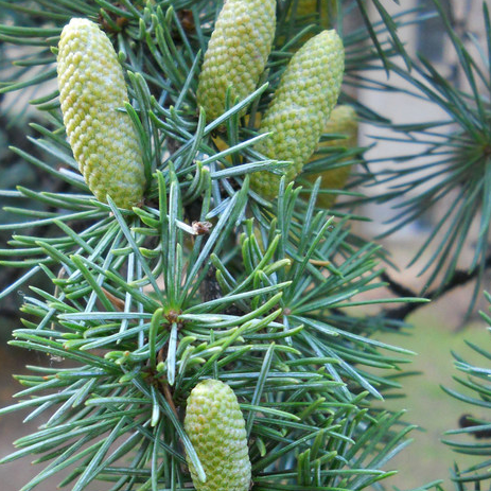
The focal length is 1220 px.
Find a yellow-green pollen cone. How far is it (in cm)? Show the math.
Pixel: (98, 114)
Endpoints: (74, 20), (123, 207)
Apparent size = sqrt((123 - 74)^2 + (207 - 20)^2) = 193 px
True size ≈ 3.9 cm
Distance = focal length * true size / apparent size = 1220 * 3.9 / 193 = 24.7 cm
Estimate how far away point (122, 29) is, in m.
0.287
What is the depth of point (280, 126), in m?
0.263
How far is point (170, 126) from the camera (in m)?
0.263
